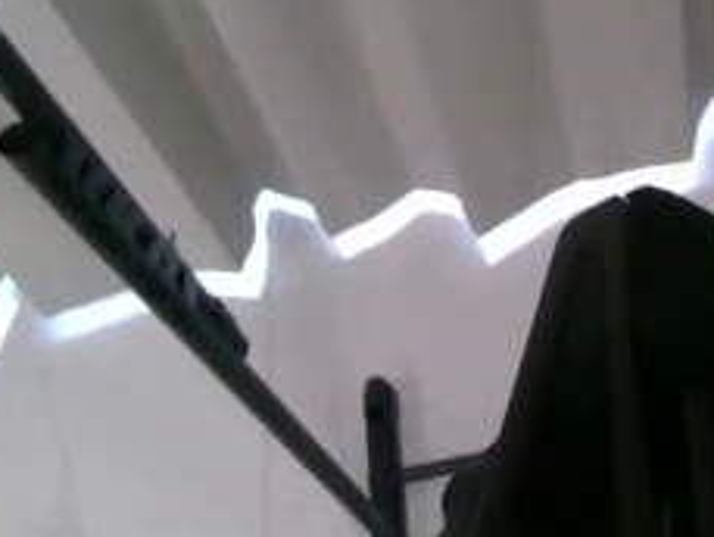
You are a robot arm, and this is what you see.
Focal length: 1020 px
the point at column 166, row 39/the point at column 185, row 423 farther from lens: the point at column 185, row 423
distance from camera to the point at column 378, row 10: 4 ft
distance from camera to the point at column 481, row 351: 4 ft
